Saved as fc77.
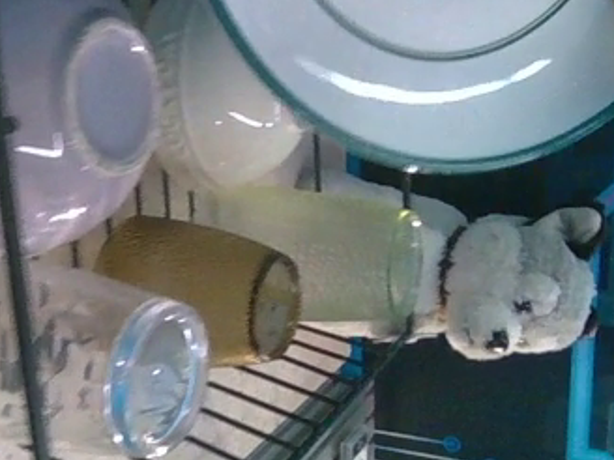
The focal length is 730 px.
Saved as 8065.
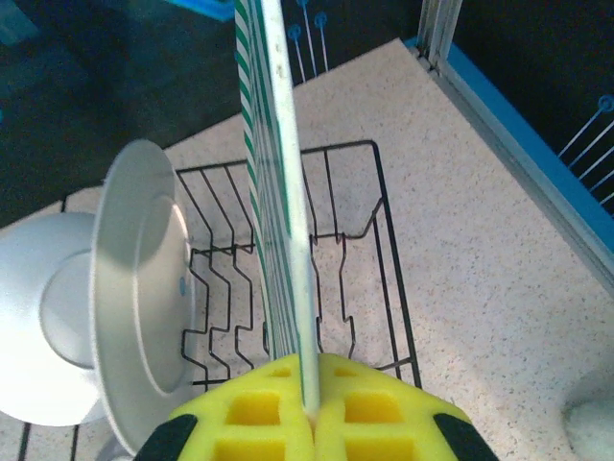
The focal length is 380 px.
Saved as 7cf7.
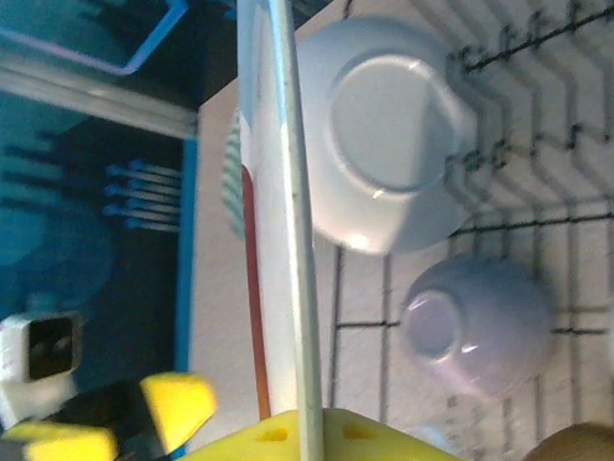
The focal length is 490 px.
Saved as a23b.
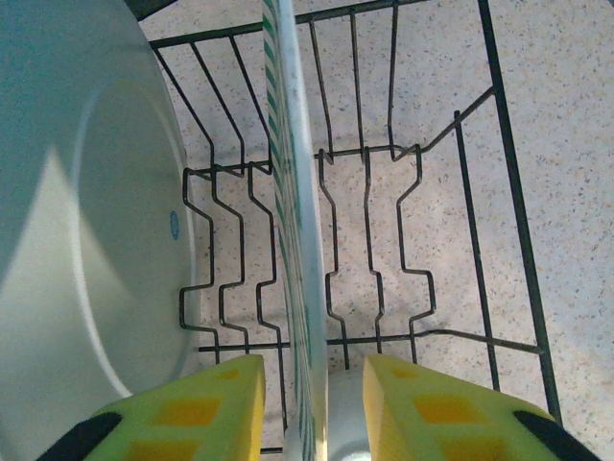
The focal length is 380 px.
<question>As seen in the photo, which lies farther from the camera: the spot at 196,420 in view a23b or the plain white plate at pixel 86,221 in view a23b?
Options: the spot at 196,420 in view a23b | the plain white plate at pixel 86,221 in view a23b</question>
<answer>the plain white plate at pixel 86,221 in view a23b</answer>
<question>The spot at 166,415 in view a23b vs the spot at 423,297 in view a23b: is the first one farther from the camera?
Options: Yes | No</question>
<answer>No</answer>
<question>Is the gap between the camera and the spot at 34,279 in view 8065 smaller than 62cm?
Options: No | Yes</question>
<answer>Yes</answer>
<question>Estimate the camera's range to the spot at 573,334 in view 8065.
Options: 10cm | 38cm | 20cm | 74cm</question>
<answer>38cm</answer>
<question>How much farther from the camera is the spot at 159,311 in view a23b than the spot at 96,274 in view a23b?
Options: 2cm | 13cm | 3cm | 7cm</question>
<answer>7cm</answer>
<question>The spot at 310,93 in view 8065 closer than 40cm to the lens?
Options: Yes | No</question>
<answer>No</answer>
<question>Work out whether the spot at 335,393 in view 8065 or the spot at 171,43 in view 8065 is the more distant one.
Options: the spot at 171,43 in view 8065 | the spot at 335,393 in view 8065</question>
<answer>the spot at 171,43 in view 8065</answer>
